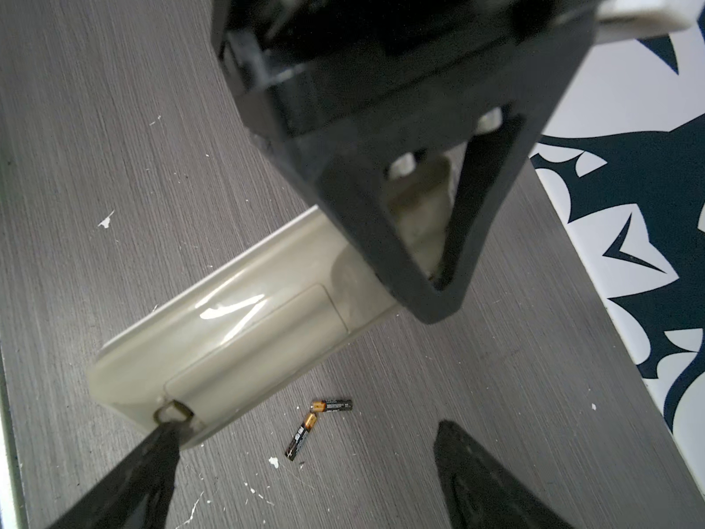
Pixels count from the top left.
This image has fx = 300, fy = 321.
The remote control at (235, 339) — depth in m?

Approx. 0.086 m.

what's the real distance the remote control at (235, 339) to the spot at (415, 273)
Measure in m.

Approx. 0.057 m.

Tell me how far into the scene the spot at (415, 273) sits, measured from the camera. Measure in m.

Approx. 0.092 m.

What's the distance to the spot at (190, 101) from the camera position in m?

Approx. 0.339 m.

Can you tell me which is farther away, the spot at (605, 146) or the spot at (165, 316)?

The spot at (605, 146).

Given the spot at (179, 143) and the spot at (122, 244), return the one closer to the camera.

The spot at (122, 244).

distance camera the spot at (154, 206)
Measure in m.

Approx. 0.293 m.

